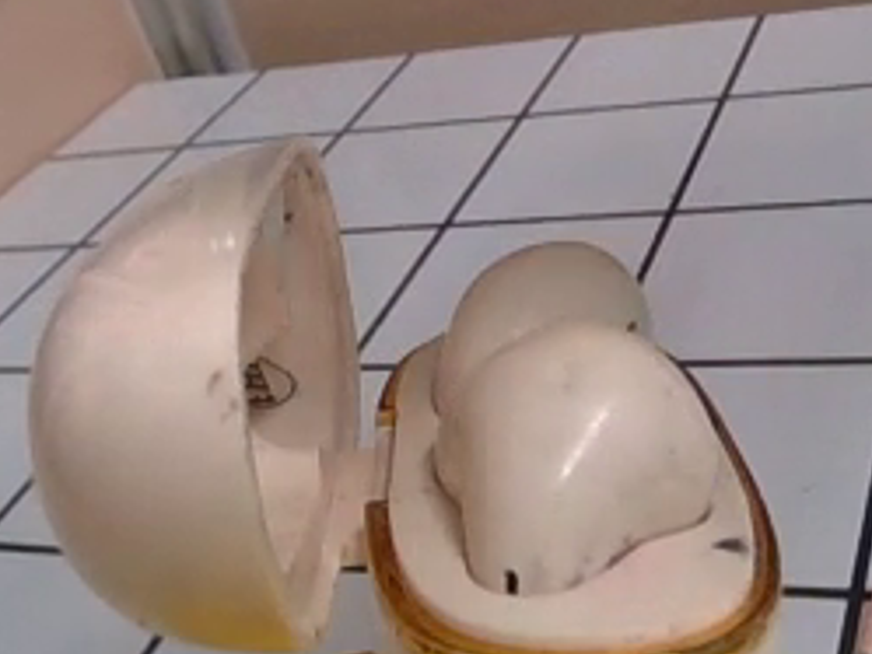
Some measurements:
If a hand at the photo's centre reaches for the pale earbud located at x=579, y=452, does it go right or left?
1. right
2. left
1.
Nudging the pale earbud located at x=579, y=452 so it sits further from the image's vertical centre line means moving it which way, left or right?
1. left
2. right
2.
